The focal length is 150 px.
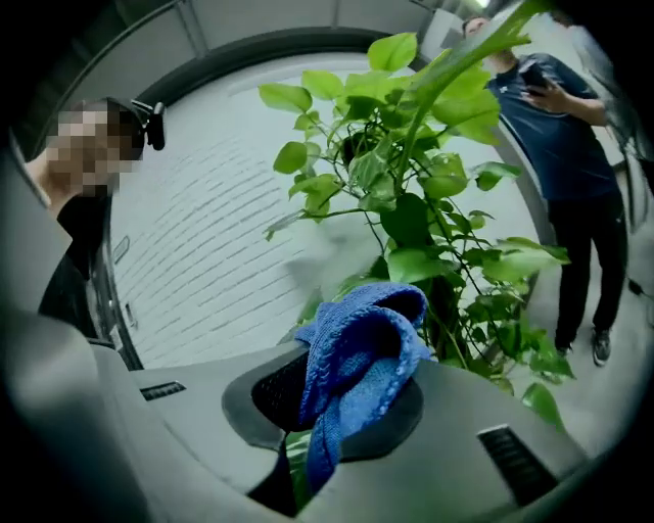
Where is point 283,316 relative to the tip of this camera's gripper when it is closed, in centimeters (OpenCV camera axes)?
(-19.0, 19.3, 55.1)

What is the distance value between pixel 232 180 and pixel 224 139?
38.4cm

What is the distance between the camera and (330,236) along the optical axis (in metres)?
0.70

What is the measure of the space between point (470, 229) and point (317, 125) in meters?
0.52

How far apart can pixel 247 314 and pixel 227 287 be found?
16.0cm

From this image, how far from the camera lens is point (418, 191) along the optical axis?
760 mm

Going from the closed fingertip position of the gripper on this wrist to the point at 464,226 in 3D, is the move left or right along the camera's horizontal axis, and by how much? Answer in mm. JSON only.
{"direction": "right", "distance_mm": 326}

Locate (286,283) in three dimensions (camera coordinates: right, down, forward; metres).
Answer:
(-0.182, 0.098, 0.672)

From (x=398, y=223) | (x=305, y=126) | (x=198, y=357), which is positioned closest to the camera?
(x=398, y=223)

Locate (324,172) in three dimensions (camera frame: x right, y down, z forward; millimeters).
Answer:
(-15, -460, 730)

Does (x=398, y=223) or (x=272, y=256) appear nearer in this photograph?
(x=398, y=223)

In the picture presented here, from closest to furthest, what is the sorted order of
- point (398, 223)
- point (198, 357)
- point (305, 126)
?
point (398, 223) < point (305, 126) < point (198, 357)

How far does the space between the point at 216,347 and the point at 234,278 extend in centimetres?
37.9

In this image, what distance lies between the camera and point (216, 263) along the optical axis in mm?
660

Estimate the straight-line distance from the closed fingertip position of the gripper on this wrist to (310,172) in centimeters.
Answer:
49.0

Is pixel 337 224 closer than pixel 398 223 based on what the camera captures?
No

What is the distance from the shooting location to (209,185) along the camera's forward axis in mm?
697

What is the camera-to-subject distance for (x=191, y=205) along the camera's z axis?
0.68 metres

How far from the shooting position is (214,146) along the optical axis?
0.72 meters

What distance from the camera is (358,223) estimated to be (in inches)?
28.31

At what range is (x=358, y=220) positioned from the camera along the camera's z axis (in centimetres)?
72.1

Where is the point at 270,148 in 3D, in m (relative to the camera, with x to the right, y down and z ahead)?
(-0.328, -0.648, 0.741)

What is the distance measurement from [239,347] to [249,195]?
0.76 metres

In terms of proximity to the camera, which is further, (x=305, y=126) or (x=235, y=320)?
(x=235, y=320)

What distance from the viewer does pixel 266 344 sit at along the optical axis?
2.095 ft

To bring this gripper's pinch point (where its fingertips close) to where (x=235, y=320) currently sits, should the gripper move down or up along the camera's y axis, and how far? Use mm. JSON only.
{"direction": "down", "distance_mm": 224}

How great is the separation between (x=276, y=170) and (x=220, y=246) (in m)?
0.51
